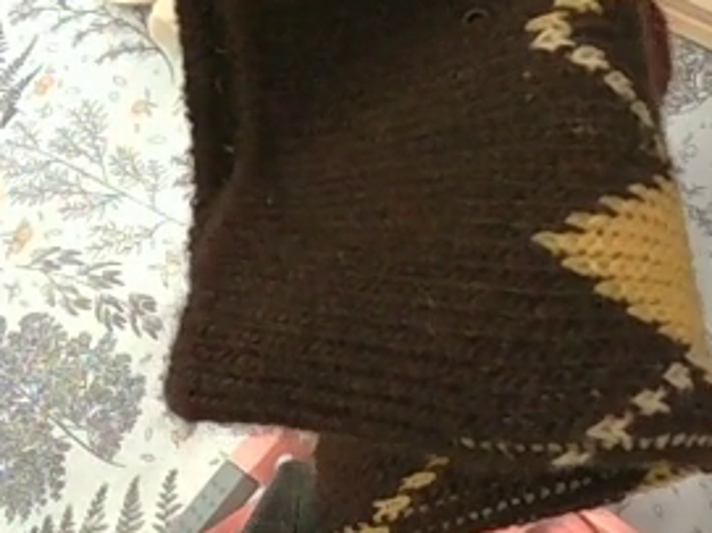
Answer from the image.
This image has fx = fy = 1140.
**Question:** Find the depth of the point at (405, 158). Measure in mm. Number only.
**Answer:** 103

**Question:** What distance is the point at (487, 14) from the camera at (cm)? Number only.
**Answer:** 10.6

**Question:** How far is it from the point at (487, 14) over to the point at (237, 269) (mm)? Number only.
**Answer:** 33

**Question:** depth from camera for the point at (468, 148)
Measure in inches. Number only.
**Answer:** 4.0

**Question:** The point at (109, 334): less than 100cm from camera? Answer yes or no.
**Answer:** Yes

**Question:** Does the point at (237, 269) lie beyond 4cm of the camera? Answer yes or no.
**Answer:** Yes

